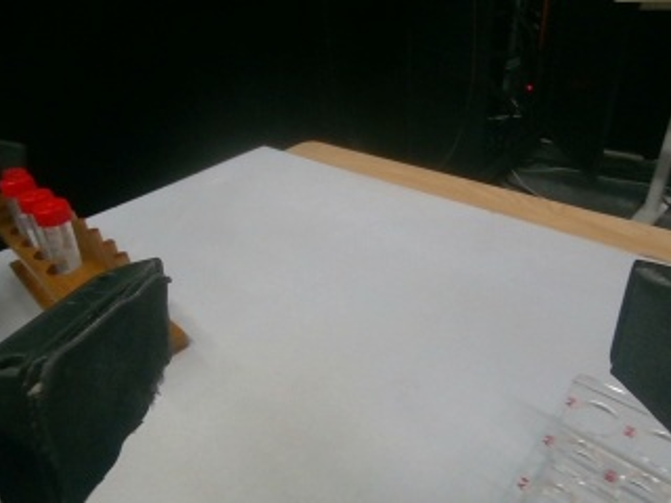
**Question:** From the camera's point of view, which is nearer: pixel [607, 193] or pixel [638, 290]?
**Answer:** pixel [638, 290]

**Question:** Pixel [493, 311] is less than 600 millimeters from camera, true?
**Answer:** yes

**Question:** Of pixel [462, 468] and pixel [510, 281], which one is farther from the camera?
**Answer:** pixel [510, 281]

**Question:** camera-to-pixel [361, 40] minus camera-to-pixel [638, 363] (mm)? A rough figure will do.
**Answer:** 1485

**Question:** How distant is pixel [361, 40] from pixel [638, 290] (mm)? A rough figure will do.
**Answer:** 1657

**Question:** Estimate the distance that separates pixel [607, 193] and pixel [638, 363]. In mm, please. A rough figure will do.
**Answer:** 1968

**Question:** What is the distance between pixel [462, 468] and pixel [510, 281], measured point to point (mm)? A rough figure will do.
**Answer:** 183

